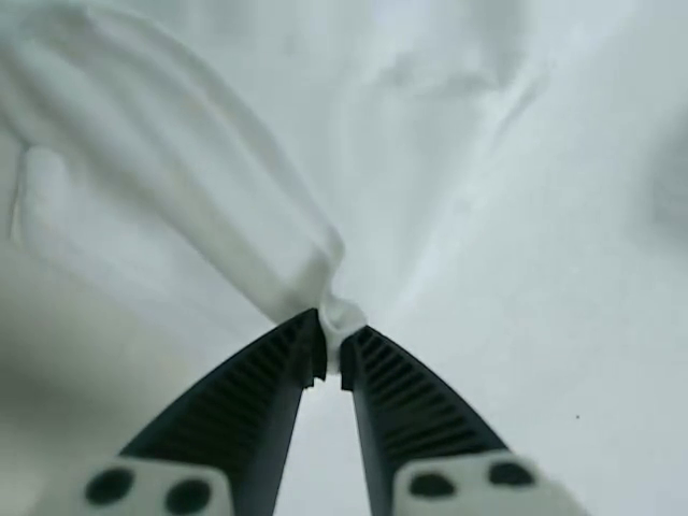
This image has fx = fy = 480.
What's the camera depth reading for point column 277, row 81, in m? Answer: 0.145
Quick one: point column 449, row 473 or point column 464, row 272, which is farther out from the camera? Answer: point column 464, row 272
Using depth, how far is point column 206, row 300 from point column 464, row 272, in m? Answer: 0.087
From the camera, how far is point column 206, row 300, in m? Answer: 0.162
